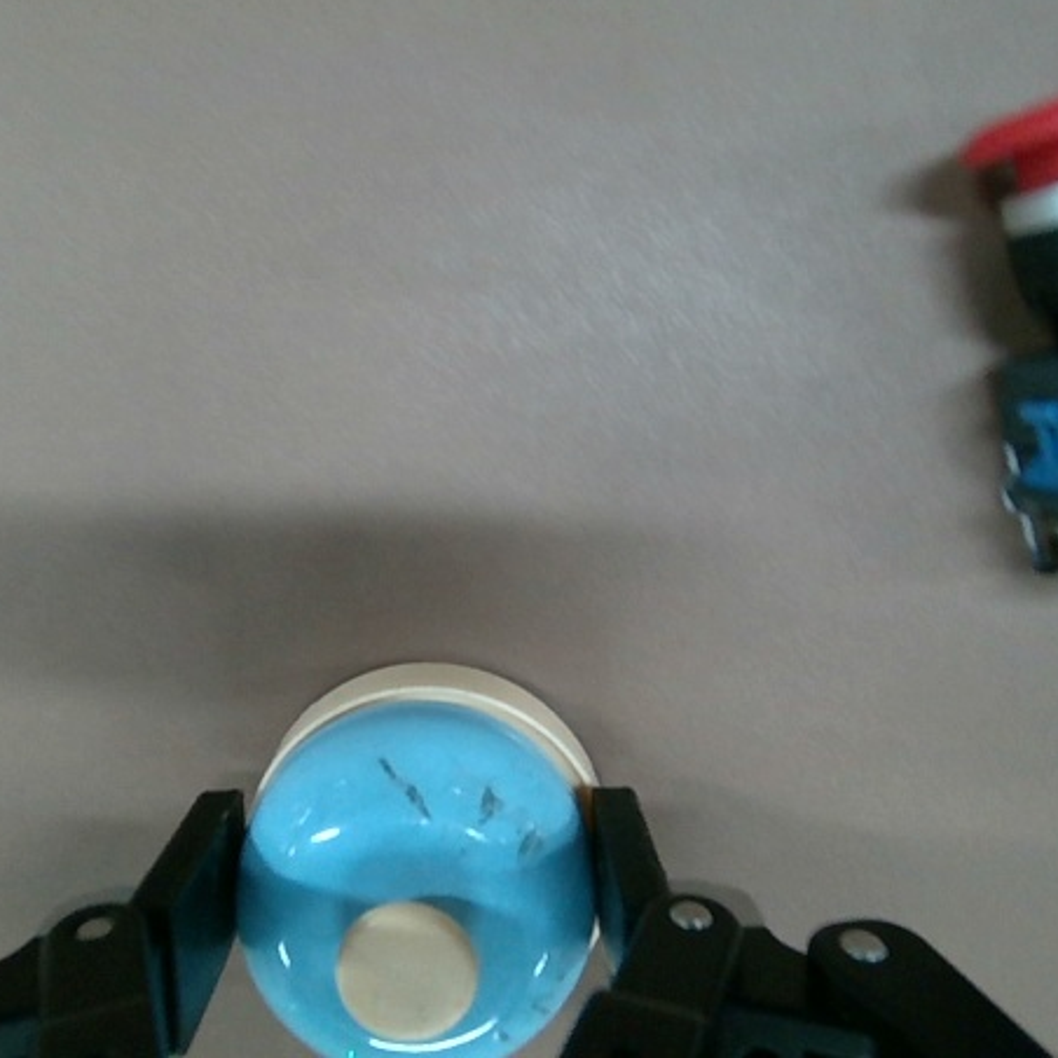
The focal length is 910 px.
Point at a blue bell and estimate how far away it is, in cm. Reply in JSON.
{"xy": [415, 907], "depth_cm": 12.5}
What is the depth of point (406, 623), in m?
0.164
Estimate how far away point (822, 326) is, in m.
0.158
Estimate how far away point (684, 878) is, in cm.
16.7
